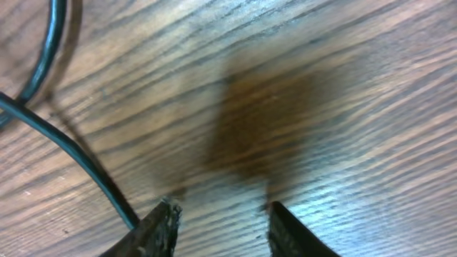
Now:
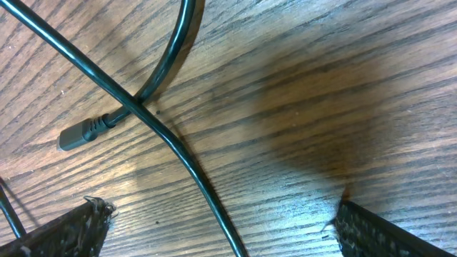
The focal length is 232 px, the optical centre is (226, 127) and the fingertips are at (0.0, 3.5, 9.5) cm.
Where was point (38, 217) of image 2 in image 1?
out of view
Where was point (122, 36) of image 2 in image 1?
[3, 38]
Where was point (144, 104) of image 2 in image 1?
[27, 106]
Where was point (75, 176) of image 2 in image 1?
out of view
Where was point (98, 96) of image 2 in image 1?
out of view
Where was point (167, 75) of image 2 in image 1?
[49, 75]
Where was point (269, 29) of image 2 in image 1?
[145, 28]
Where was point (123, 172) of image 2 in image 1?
[23, 182]
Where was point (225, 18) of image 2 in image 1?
[104, 18]
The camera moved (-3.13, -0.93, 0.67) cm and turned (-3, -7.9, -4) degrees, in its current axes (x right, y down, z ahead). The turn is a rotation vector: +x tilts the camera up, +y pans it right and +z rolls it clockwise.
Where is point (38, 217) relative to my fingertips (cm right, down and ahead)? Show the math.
Match in image 1: out of view, so can't triangulate
Depth ≈ 15.3 cm
Right of the camera ≈ -12.6 cm
Down from the camera ≈ 6.0 cm
From the fingertips = (right, down, depth) - fingertips = (-12.6, 6.0, 15.3) - (0.0, 3.5, 9.5) = (-12.6, 2.5, 5.8) cm
Between the fingers? no
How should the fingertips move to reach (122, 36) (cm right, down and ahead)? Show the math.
Match in image 1: (3, 38)
Lens distortion: small
Corrected for the turn = (3, 38) rotated by (3, 7.9, 4) degrees = (60, 21)
Parallax in x = 60 - 122 = -62 px
Pixels from centre = 60 - 226 = -166 px
Depth = (focal length × move right - pixels from centre × move ahead) / parallax = (232 × (-3.13) - (-166) × 0.67) / (-62) = (-726.16 - (-111.22)) / (-62) = -614.94 / (-62) = 9.9 cm
Right of the camera = (x - centre x) × depth / focal length = (122 - 226) × 9.9 / 232 = -4.4 cm
Down from the camera = (y - centre y) × depth / focal length = (36 - 127) × 9.9 / 232 = -3.9 cm
From the fingertips = (right, down, depth) - fingertips = (-4.4, -3.9, 9.9) - (0.0, 3.5, 9.5) = (-4.4, -7.4, 0.4) cm
Between the fingers? no
